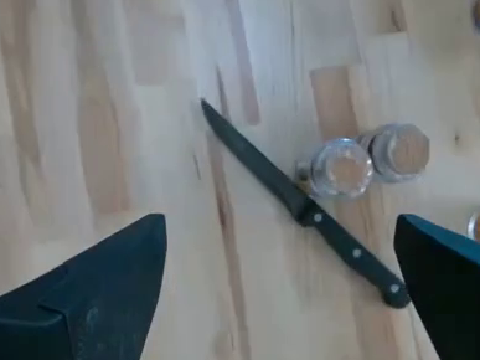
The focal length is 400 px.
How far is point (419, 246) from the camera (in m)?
0.09
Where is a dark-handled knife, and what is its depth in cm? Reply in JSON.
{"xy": [309, 215], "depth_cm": 29.3}
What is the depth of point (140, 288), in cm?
8.6
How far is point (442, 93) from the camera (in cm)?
32.0
